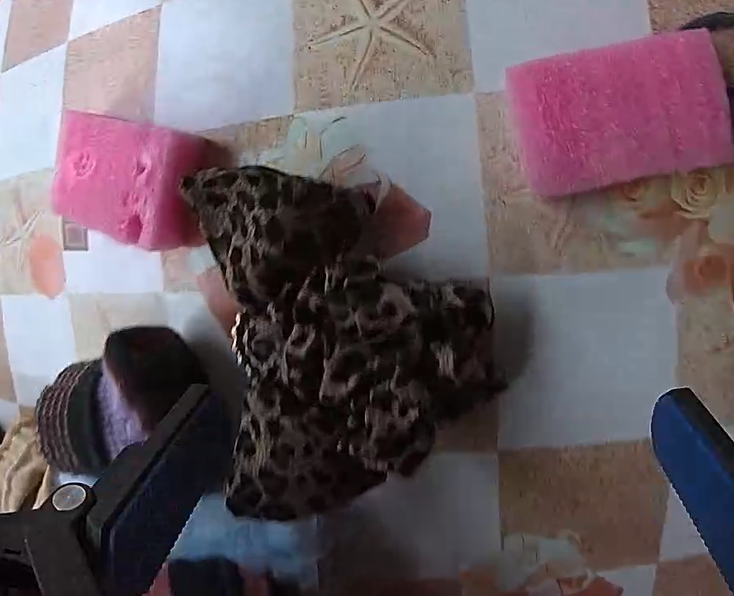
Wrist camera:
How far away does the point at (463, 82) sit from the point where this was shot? 15.7 centimeters
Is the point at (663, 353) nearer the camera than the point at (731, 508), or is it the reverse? The point at (731, 508)
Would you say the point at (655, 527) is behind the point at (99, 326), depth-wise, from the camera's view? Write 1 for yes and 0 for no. 0
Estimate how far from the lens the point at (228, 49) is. 17.8 centimeters
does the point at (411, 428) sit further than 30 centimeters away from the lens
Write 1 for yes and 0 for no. 0
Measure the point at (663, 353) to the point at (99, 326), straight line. 23.4 centimeters
